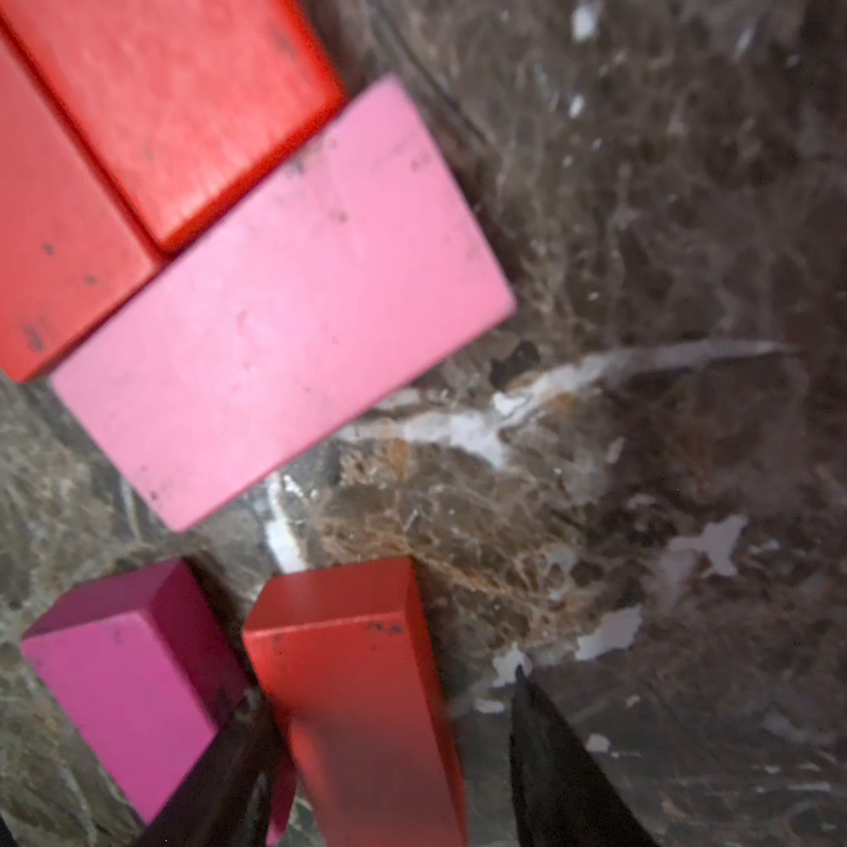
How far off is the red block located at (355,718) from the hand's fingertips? around 11 mm
